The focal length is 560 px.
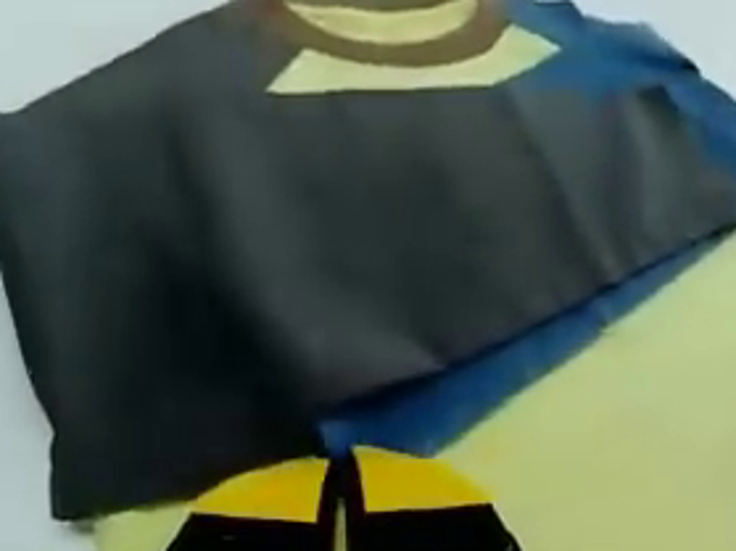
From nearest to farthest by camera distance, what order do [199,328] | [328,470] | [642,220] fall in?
[328,470] < [199,328] < [642,220]

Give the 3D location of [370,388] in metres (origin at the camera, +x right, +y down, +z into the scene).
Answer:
(0.001, 0.029, 0.140)

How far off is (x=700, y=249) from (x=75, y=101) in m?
0.250

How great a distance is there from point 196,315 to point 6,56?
0.526 ft

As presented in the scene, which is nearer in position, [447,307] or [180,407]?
[180,407]

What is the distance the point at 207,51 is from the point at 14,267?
0.121 metres

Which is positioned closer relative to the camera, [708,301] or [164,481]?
[164,481]

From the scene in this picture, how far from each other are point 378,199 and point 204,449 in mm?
94

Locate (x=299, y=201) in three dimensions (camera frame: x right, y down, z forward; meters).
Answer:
(-0.021, -0.023, 0.172)

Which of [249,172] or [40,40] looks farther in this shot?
[40,40]

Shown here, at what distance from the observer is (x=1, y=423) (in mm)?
119

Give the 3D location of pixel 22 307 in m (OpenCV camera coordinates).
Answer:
(-0.094, 0.011, 0.132)

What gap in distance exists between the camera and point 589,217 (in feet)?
0.631

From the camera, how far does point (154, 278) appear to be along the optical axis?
14.6 cm

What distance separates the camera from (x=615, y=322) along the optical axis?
0.170 metres

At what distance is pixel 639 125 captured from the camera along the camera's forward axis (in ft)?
0.768

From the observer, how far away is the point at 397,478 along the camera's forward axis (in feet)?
0.331

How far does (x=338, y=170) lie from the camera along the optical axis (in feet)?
0.598

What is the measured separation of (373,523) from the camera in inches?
3.38

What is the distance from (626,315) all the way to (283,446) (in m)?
0.117

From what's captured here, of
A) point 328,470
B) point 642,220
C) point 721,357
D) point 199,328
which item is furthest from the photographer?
point 642,220

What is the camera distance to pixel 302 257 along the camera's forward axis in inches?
6.28
